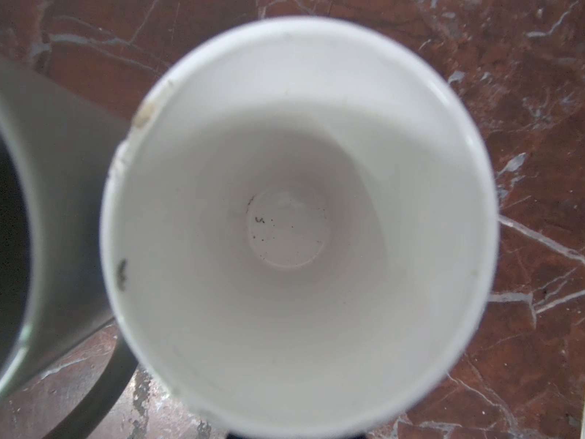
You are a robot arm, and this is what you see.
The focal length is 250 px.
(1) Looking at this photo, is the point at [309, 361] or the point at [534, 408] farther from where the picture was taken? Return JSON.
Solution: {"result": "point at [534, 408]"}
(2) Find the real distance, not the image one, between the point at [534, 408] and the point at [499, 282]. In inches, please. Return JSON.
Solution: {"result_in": 3.5}
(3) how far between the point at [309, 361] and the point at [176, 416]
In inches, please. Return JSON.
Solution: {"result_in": 6.1}
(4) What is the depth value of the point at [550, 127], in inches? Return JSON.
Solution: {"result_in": 6.2}
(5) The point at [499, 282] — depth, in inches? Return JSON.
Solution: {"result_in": 6.5}
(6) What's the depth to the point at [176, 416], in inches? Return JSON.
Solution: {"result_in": 6.5}
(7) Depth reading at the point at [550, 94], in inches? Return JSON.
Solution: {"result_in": 6.1}
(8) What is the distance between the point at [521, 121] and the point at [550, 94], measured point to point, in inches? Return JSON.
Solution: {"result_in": 0.9}
